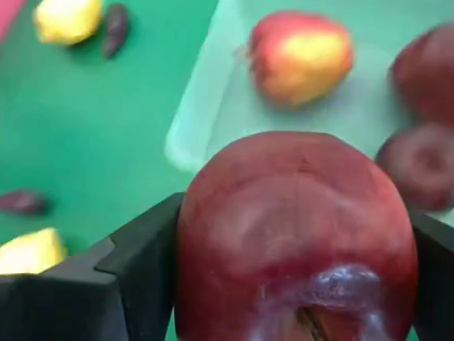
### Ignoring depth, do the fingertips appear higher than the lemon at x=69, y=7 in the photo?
no

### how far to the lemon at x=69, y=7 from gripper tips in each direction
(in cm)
left by 20.0 / up by 7.0 / forward by 27.4

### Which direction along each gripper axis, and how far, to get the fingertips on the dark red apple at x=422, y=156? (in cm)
right by 10.0 / down by 2.8 / forward by 11.8

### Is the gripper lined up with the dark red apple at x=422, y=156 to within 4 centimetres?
no

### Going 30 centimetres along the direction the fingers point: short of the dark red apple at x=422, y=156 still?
no

